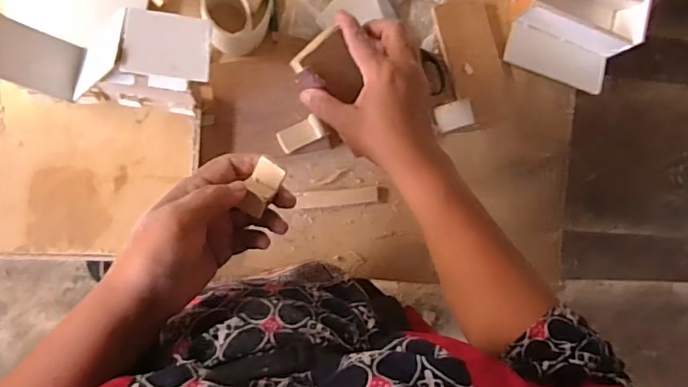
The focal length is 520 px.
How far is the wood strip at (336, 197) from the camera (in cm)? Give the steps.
Edges: (296, 201), (388, 194)
Physical size ≈ 9.3 cm
Size in pixels = √((388 − 296)² + (201 − 194)²) = 92 px
Distance = focal length × physical size ÷ size in pixels = 520 × 9.3 ÷ 92 = 52.6 cm
